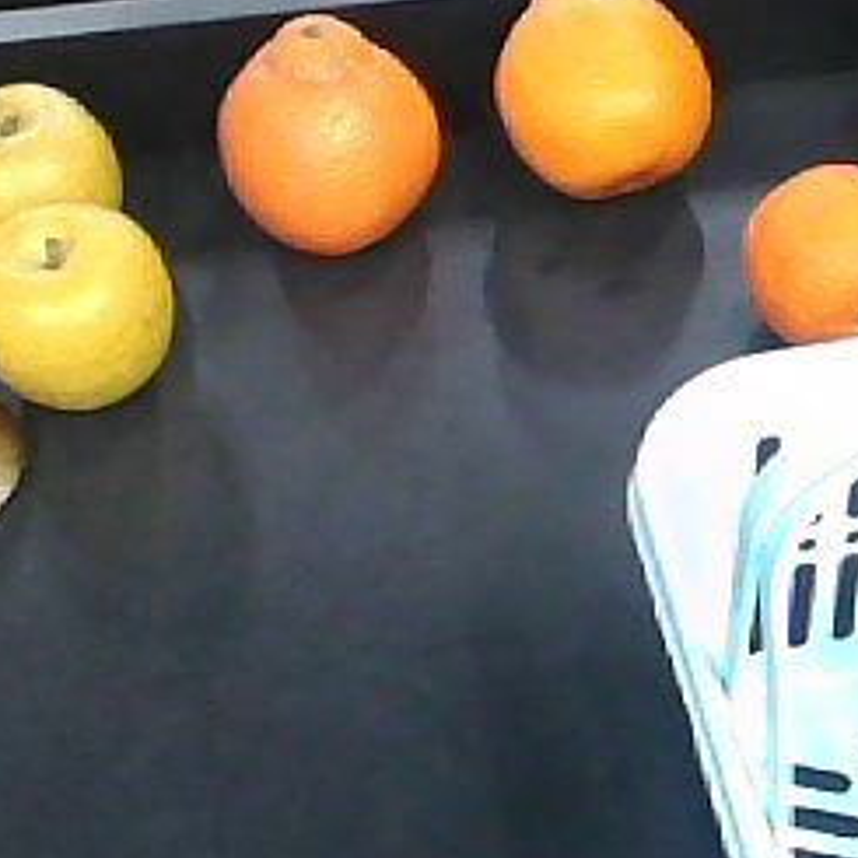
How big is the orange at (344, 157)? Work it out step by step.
Physical span ~ 9.0 cm
Opposite edges: (247, 60), (403, 216)
Apparent span = sqrt((403 - 247)**2 + (216 - 60)**2) = 221 px
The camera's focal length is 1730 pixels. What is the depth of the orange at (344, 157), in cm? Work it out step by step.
Distance from the camera = focal length * physical span / apparent span = 1730 * 9.0 / 221 = 70.5 cm
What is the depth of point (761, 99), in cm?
83.2
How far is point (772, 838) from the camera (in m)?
0.43
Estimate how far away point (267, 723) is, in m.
0.62
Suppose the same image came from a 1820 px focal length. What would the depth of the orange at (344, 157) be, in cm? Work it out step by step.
Distance from the camera = focal length * physical span / apparent span = 1820 * 9.0 / 221 = 74.1 cm
